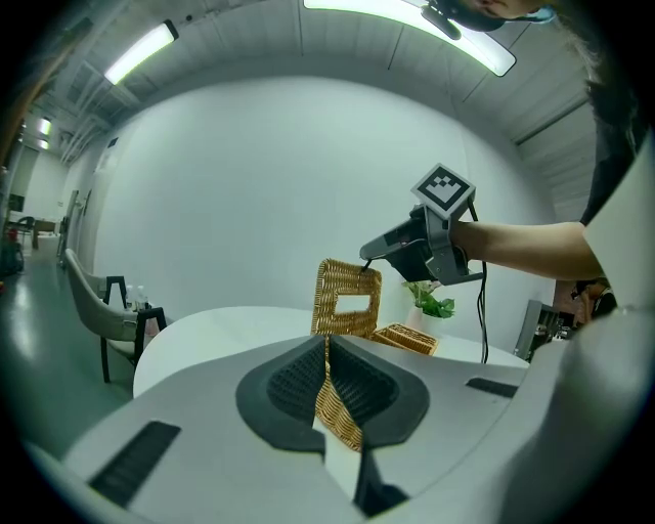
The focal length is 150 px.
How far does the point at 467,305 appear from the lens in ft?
2.340

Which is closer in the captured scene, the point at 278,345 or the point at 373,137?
the point at 278,345

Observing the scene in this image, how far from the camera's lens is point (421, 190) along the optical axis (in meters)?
0.176

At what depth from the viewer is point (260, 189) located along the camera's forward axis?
2.217 feet

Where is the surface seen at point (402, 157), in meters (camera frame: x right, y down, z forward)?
(0.413, -0.564, 0.699)

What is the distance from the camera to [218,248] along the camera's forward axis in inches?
26.23

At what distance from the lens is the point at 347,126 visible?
69.4 centimetres

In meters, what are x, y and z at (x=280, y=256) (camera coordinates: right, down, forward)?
(-0.202, -0.020, 0.672)

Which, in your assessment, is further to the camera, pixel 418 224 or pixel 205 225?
pixel 205 225

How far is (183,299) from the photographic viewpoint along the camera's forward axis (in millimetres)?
657

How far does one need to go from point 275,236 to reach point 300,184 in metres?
0.271

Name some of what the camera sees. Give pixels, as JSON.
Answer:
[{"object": "lid", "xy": [344, 298]}]

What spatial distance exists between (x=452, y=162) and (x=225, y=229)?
4.495ft

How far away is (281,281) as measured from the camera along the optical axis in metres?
0.670

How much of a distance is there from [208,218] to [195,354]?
706mm

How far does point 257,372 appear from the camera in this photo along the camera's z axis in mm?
59

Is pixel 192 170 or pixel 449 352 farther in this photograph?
pixel 192 170

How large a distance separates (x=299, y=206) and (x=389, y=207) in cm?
42.4
